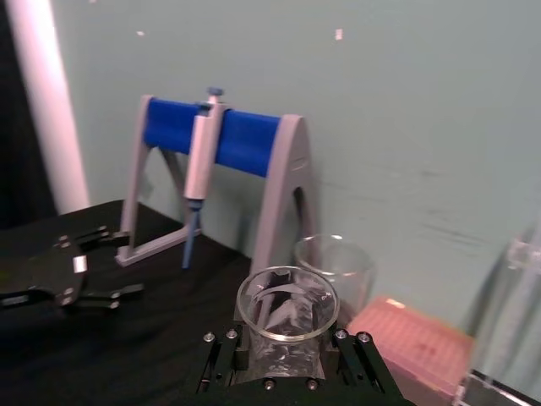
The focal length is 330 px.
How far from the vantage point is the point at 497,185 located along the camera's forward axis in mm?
325

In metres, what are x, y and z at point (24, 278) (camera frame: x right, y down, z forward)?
(-0.230, 0.071, 0.311)

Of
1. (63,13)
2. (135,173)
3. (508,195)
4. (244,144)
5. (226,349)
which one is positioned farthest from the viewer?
(63,13)

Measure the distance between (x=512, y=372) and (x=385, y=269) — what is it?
167 millimetres

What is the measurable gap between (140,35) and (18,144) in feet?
1.608

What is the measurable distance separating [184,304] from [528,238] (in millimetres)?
417

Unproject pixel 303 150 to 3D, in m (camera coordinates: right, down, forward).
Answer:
(0.040, -0.058, 0.371)

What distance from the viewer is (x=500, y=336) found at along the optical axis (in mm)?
359

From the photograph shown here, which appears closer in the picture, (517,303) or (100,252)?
(517,303)

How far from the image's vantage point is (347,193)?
43.7cm

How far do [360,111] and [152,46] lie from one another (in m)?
0.434

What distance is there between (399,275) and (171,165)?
1.335 feet

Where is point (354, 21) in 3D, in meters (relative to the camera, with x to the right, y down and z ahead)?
(0.097, -0.204, 0.372)

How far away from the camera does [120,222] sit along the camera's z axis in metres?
0.705

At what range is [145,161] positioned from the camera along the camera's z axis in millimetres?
534

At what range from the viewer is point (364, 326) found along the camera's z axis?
0.375 metres

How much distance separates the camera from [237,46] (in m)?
0.490

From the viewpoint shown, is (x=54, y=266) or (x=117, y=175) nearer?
(x=54, y=266)

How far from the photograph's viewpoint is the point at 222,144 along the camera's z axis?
0.413 meters

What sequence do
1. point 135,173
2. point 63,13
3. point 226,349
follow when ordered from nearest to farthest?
1. point 226,349
2. point 135,173
3. point 63,13

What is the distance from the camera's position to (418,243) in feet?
1.289

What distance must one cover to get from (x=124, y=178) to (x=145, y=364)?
0.567 metres

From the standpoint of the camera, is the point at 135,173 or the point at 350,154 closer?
the point at 350,154
